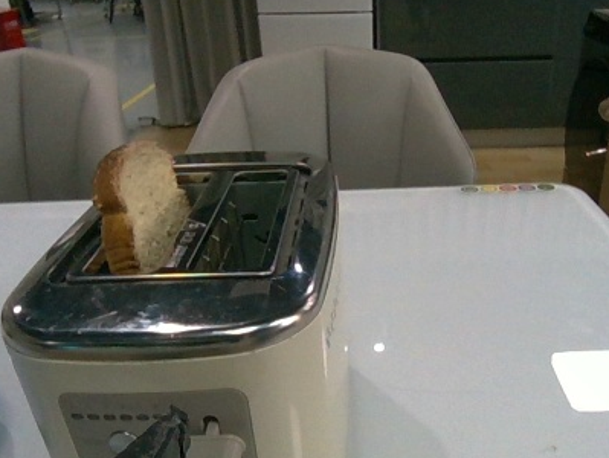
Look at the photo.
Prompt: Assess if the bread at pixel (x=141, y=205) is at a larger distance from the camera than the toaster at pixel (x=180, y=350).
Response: yep

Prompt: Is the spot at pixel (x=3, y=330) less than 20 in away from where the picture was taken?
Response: yep

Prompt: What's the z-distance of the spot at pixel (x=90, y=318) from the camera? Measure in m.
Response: around 0.269 m

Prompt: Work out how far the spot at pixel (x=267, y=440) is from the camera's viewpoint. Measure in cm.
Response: around 27.8 cm

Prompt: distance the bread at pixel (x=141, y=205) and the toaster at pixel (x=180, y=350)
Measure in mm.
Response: around 127 mm

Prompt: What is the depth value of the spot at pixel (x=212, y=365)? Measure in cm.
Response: around 25.7 cm

